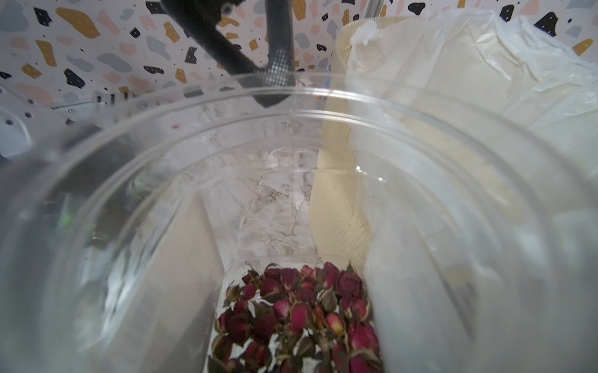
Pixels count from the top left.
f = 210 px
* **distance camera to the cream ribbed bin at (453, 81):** 28.0 cm
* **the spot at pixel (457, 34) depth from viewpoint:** 25.0 cm
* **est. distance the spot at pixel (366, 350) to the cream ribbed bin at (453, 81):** 33.2 cm
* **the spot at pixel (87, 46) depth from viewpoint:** 46.2 cm
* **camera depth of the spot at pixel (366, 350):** 7.8 cm
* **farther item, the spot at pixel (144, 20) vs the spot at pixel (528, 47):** the spot at pixel (144, 20)
